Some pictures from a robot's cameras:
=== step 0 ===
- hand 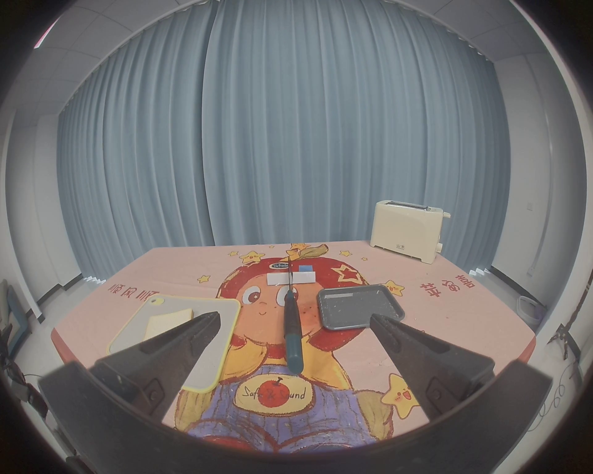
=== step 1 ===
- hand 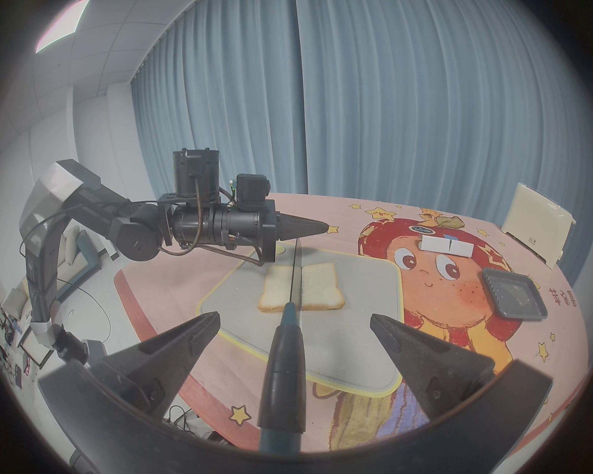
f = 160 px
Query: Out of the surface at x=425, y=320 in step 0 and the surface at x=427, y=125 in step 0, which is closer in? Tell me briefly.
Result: That's the surface at x=425, y=320 in step 0.
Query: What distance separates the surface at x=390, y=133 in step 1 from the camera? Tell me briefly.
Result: About 72.4 centimetres.
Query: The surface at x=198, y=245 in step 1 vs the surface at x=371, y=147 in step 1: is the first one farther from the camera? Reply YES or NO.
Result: NO
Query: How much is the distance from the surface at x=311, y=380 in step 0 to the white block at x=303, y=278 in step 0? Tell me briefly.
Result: Somewhere around 22.7 centimetres.
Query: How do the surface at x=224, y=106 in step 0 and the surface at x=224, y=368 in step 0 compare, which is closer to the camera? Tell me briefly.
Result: The surface at x=224, y=368 in step 0, it seems.
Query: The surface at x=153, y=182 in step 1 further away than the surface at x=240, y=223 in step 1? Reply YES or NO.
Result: YES
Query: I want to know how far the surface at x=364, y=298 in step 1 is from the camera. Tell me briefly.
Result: Close to 19.0 centimetres.
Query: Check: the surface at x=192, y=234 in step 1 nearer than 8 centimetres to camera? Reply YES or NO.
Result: NO
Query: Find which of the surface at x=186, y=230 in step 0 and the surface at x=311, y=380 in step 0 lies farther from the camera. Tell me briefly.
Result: The surface at x=186, y=230 in step 0.
